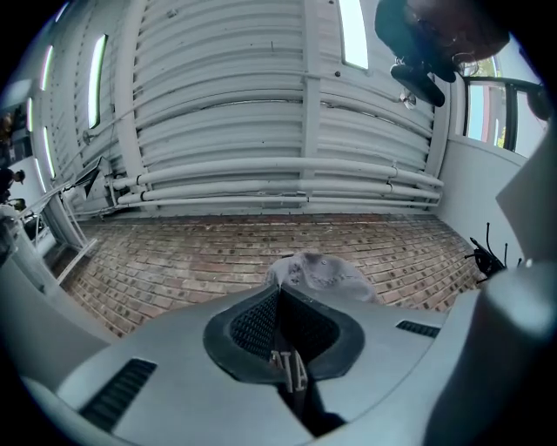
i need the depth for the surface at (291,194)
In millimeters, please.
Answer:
1061
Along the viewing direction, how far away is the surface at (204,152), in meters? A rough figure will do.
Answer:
1.11
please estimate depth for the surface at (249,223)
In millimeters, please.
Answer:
984
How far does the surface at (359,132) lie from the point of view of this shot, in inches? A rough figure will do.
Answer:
41
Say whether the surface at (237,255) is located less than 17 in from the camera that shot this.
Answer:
No
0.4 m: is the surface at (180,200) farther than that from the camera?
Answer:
Yes
